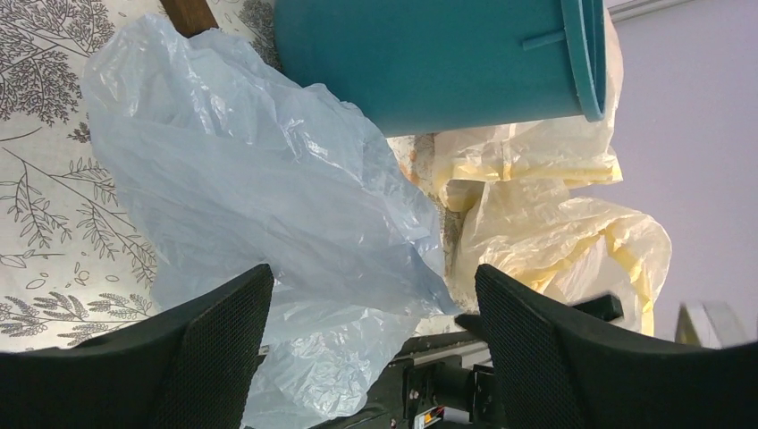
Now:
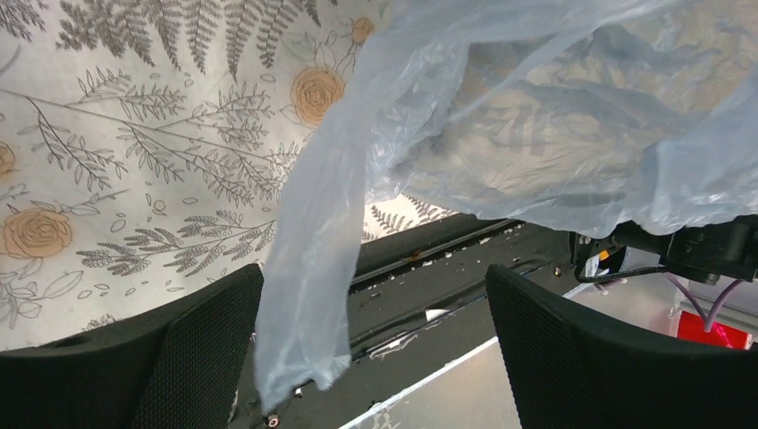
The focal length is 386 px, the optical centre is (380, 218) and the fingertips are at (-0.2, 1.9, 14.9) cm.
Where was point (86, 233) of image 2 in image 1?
[0, 283]
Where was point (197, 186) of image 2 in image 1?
[123, 267]
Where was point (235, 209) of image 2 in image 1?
[147, 296]
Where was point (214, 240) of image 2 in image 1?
[117, 321]
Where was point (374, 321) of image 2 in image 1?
out of view
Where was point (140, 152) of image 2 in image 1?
[90, 227]
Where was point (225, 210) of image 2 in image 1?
[138, 295]
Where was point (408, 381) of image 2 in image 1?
out of view
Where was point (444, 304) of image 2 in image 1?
out of view
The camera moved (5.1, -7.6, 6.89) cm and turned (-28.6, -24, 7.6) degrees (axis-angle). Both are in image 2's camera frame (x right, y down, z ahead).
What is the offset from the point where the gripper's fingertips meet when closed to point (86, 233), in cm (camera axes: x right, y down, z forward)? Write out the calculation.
Match in image 1: (0, 283)
Lens distortion: small
With the camera's turn undone = (0, 283) rotated by (28.6, 24, -7.6) degrees = (230, 121)
Disparity in x = 230 - 86 = 144 px
Pixels from centre = 230 - 380 = -150 px
Depth = (focal length * move right - pixels from centre * move ahead) / disparity = (386 * 5.1 - (-150) * 6.89) / 144 = (1968.6 - (-1033.5)) / 144 = 3002.1 / 144 = 20.8 cm
Right of the camera: about -16.1 cm
Down from the camera: about 0.8 cm
From the fingertips = (right, down, depth) - fingertips = (-16.1, 0.8, 20.8) - (-0.2, 1.9, 14.9) = (-15.9, -1.1, 5.9) cm
If I closed now, would that point be between the fingertips? no
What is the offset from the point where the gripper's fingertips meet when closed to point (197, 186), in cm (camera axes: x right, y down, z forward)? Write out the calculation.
Match in image 1: (123, 267)
Lens distortion: small
With the camera's turn undone = (123, 267) rotated by (28.6, 24, -7.6) degrees = (305, 94)
Disparity in x = 305 - 197 = 108 px
Pixels from centre = 305 - 380 = -75 px
Depth = (focal length * move right - pixels from centre * move ahead) / disparity = (386 * 5.1 - (-75) * 6.89) / 108 = (1968.6 - (-516.75)) / 108 = 2485.35 / 108 = 23.0 cm
Right of the camera: about -11.1 cm
Down from the camera: about -2.0 cm
From the fingertips = (right, down, depth) - fingertips = (-11.1, -2.0, 23.0) - (-0.2, 1.9, 14.9) = (-10.9, -3.9, 8.1) cm
If I closed now, would that point be between the fingertips? no
